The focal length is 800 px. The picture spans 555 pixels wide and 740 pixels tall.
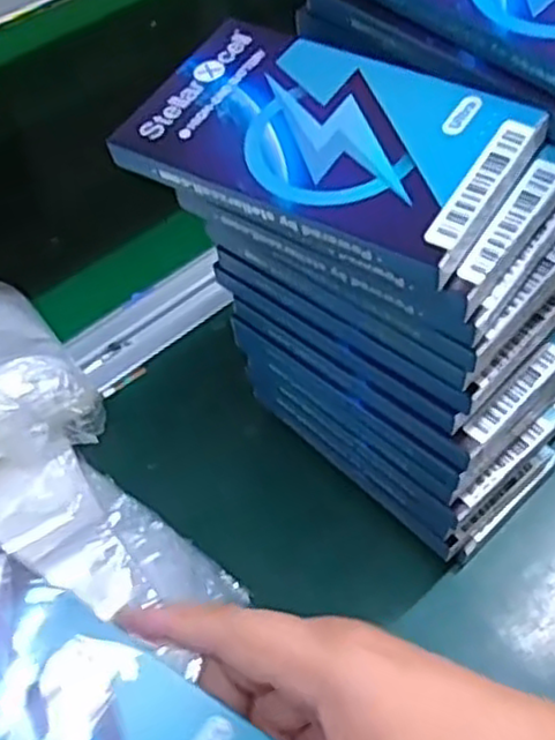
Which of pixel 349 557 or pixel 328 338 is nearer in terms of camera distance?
pixel 328 338

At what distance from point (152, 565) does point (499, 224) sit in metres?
0.218

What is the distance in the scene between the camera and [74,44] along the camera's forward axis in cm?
66.0

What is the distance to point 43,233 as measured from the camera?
68.1 centimetres

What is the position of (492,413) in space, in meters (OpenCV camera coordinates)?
(0.087, 0.018, 0.320)

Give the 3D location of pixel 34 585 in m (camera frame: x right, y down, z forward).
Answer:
(-0.078, 0.070, 0.257)

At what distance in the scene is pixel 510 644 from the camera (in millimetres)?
353

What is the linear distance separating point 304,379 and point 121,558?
0.116 m

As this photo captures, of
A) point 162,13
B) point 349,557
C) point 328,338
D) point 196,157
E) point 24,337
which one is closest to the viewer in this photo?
point 196,157

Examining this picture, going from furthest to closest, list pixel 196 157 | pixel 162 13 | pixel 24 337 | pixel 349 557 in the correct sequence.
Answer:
pixel 162 13 → pixel 24 337 → pixel 349 557 → pixel 196 157

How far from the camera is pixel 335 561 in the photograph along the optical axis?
0.376m

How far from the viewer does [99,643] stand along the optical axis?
0.248m

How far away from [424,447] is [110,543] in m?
0.150

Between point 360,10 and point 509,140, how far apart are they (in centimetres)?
8.9

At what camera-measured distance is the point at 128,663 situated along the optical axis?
244 mm

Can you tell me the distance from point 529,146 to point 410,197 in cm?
4.7

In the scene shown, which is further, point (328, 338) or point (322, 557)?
point (322, 557)

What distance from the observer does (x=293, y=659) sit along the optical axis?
226mm

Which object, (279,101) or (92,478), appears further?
(92,478)

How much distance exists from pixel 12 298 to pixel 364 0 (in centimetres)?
25.5

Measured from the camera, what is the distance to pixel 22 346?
16.22 inches

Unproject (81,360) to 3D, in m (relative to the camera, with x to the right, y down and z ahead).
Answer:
(-0.111, -0.003, 0.473)

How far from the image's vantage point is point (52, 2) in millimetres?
704
